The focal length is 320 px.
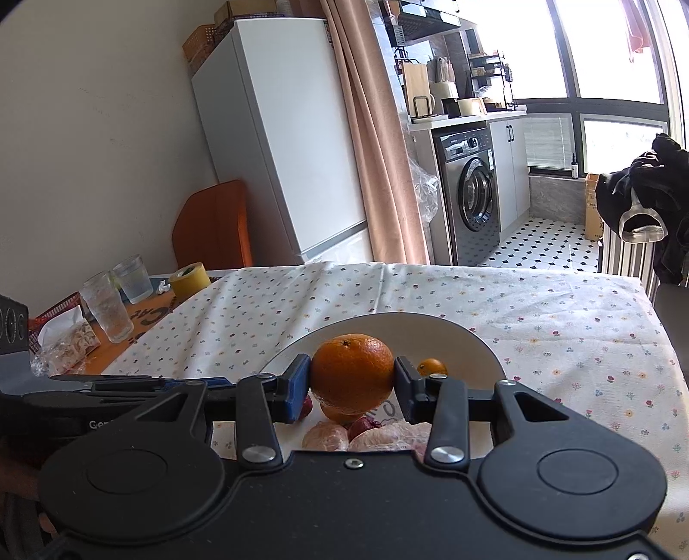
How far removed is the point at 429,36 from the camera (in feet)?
5.773

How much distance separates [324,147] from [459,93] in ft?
6.395

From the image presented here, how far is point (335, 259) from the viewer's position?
3.862ft

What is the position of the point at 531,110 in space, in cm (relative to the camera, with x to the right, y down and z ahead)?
(143.6, -140.9, 202.8)

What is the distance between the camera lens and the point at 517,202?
2.152 m

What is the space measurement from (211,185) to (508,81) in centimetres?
228.5

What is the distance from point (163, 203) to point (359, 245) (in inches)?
34.19

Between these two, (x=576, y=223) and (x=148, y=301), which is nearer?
(x=148, y=301)

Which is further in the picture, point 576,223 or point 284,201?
point 576,223

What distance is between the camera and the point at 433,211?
4.874 ft

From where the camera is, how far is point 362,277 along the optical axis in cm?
48.0

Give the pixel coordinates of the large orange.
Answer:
[352, 374]

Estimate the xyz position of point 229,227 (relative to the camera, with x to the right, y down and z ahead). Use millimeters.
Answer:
(-454, -209, 1100)

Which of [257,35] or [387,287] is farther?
[257,35]

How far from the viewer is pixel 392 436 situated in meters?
0.193

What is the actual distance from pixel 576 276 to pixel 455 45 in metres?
2.719

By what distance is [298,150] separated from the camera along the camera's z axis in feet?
3.256

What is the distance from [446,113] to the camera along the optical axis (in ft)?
5.906
